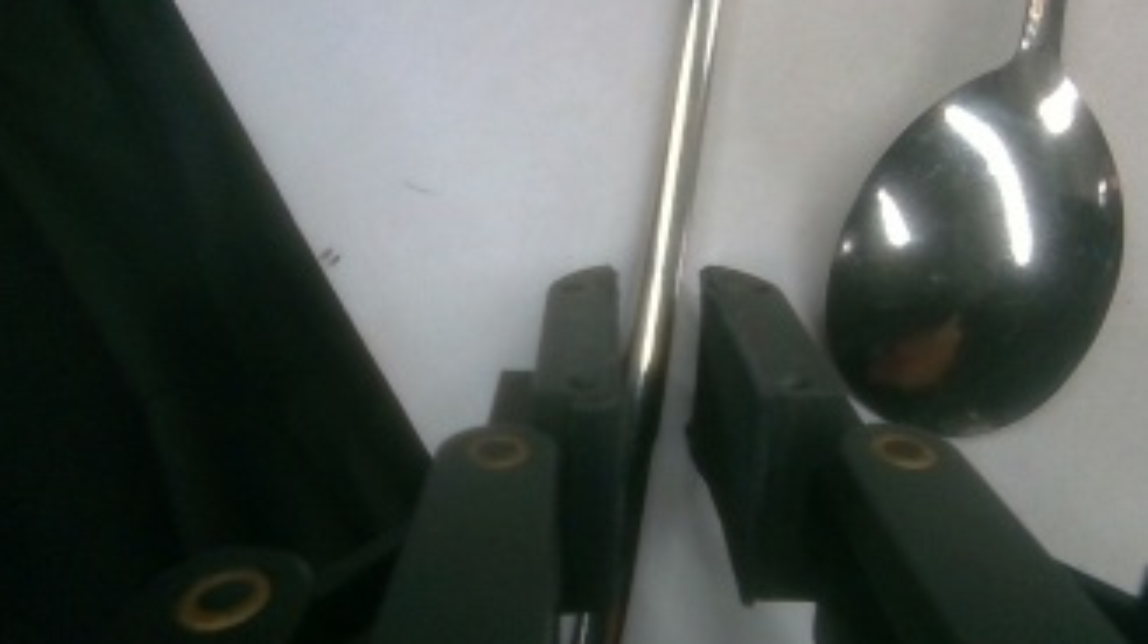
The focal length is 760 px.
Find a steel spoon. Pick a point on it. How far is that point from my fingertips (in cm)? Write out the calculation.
Where the fingertips would meet: pixel (651, 322), depth ~ 11.2 cm
Steel spoon: pixel (981, 243), depth ~ 10.1 cm
Ahead = object depth - fingertip depth = 10.1 - 11.2 = -1.1 cm
Right of the fingertips ~ 4.3 cm
Down from the fingertips ~ -1.1 cm
Total distance = sqrt(ahead**2 + right**2 + down**2) = sqrt((-1.1)**2 + 4.3**2 + (-1.1)**2) = 4.6 cm
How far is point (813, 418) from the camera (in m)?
0.07
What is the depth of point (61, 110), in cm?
17.5
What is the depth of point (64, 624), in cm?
13.5
